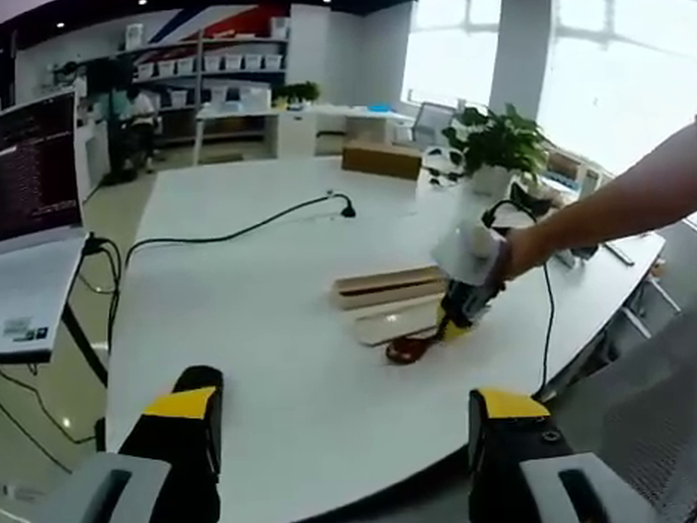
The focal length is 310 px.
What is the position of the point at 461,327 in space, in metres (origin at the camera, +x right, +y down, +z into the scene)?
(0.163, 0.097, 0.422)

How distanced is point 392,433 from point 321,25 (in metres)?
6.47

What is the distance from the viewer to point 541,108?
7.433 ft

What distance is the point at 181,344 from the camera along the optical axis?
39.6cm

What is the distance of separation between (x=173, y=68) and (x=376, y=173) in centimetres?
549.3

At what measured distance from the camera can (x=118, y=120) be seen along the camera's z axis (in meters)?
3.13

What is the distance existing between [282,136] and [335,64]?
3.28m

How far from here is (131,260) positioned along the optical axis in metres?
0.55

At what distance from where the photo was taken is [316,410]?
34.2 cm

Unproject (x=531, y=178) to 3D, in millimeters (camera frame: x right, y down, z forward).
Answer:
(736, -328, 1071)

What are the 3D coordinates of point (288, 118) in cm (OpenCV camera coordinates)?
(-65.7, -152.0, 304.6)

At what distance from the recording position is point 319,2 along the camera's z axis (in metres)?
4.41

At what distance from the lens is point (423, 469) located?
282 mm

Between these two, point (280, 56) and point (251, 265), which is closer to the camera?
point (251, 265)

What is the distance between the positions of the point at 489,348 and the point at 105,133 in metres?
4.83

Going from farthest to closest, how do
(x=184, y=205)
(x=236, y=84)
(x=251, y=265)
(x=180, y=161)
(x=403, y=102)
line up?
1. (x=236, y=84)
2. (x=403, y=102)
3. (x=180, y=161)
4. (x=184, y=205)
5. (x=251, y=265)

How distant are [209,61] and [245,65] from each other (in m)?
0.69

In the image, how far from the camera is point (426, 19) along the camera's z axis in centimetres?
346.0

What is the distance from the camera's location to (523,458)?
0.201 ft

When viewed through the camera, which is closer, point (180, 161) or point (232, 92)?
point (180, 161)

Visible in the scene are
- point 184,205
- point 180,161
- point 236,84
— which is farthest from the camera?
point 236,84

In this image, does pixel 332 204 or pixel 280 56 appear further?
pixel 280 56

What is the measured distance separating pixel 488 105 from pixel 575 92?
1.08m
